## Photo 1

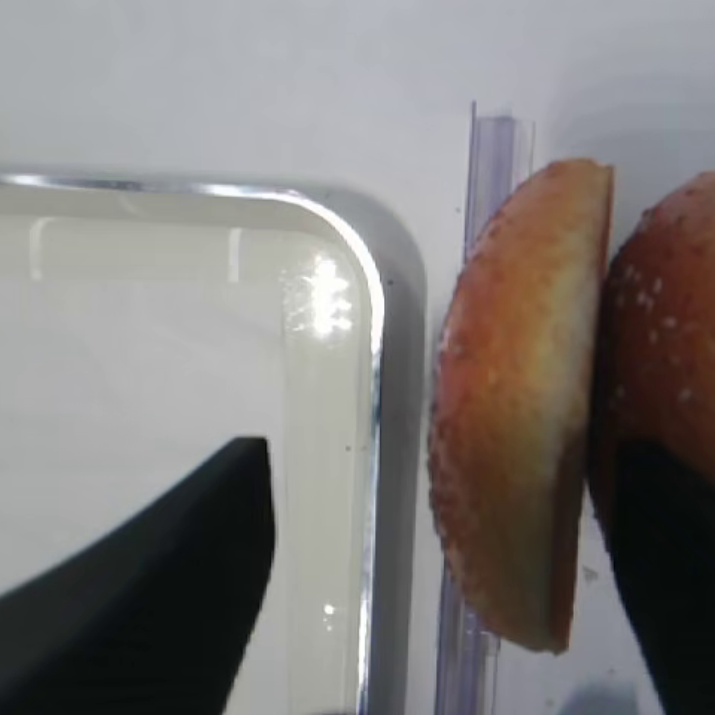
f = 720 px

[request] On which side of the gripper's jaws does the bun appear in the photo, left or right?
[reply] right
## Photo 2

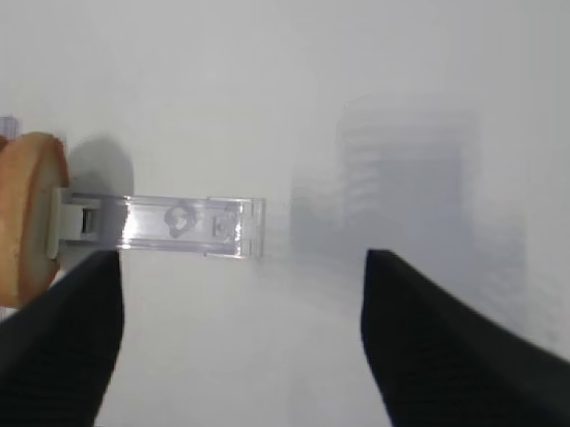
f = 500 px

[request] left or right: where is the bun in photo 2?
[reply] left
